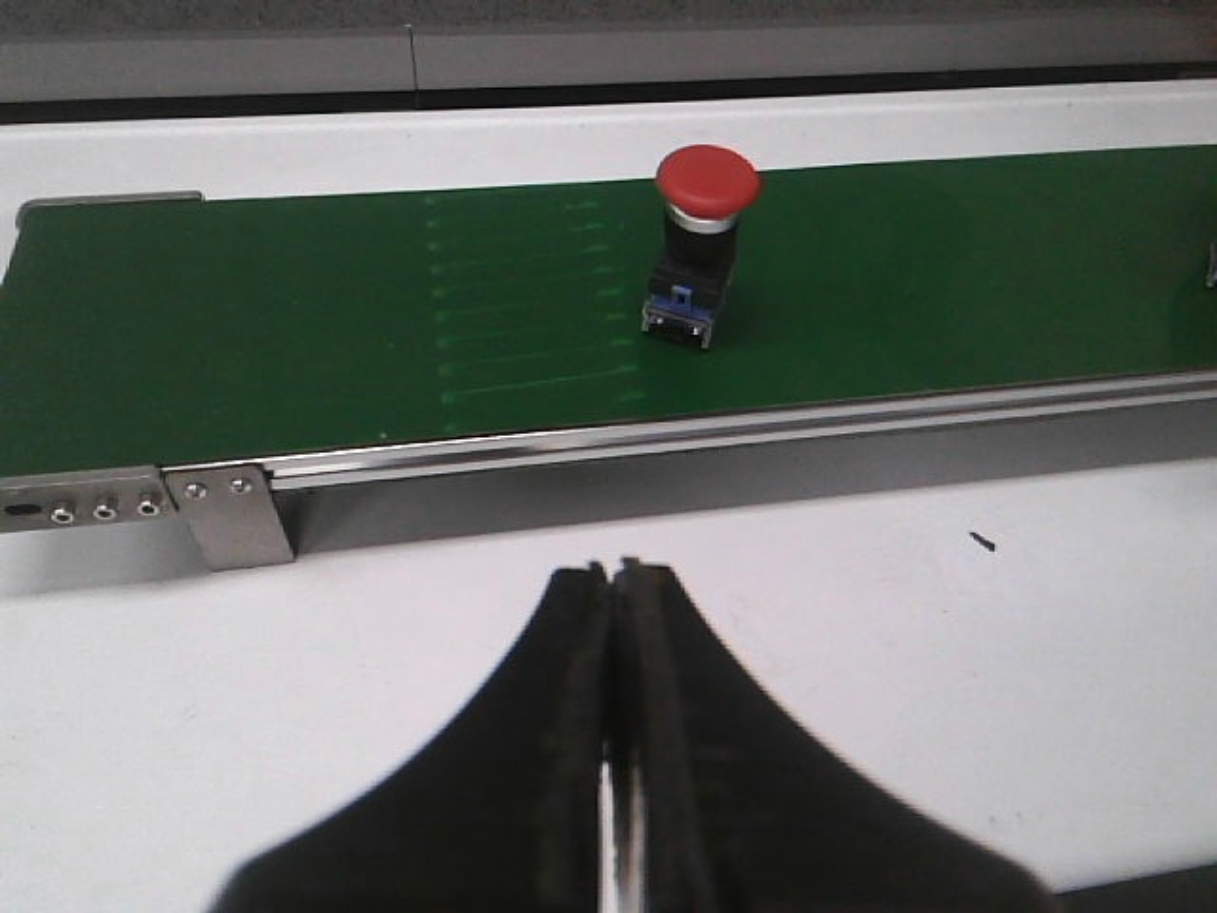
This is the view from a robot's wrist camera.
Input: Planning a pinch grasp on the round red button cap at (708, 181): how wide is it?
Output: 37mm
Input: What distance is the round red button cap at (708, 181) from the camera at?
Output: 337mm
